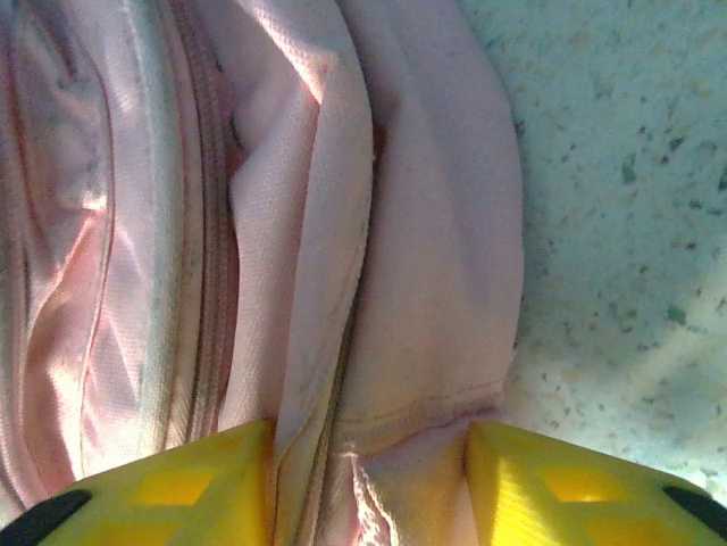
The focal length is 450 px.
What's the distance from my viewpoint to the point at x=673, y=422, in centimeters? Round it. 10 centimeters
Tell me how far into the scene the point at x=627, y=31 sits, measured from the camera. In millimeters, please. 87 millimeters
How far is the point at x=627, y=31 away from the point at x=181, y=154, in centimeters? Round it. 10 centimeters
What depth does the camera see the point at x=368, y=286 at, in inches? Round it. 4 inches
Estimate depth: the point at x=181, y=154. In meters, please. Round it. 0.11 meters
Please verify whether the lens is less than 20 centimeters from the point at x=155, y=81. yes
